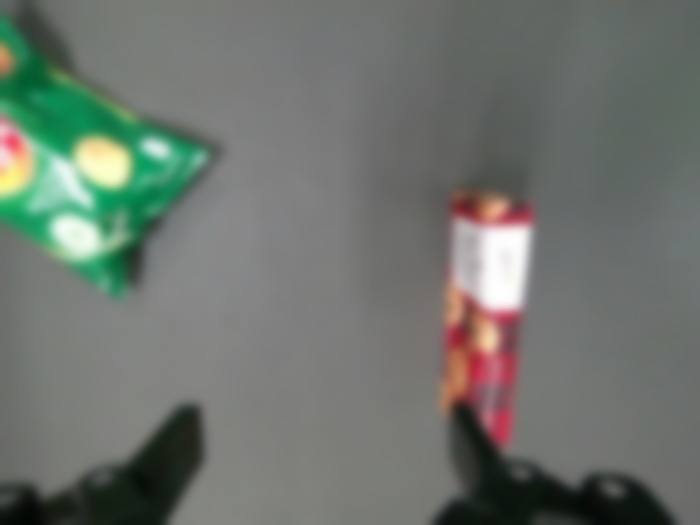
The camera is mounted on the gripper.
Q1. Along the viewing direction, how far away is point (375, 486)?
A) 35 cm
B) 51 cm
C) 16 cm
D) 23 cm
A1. B)

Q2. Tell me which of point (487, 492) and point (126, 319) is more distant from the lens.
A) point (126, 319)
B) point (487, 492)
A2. A)

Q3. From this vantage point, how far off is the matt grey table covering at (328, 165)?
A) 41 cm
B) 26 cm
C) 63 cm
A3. A)

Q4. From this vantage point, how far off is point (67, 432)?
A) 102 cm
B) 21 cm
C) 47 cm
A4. C)

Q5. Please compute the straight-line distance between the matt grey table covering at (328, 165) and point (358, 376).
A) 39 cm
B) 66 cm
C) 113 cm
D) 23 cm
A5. D)

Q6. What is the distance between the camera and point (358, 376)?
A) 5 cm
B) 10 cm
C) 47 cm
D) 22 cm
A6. C)

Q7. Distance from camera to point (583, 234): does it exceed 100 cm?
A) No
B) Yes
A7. A)

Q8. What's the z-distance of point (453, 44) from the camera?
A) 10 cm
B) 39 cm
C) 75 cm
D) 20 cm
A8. B)

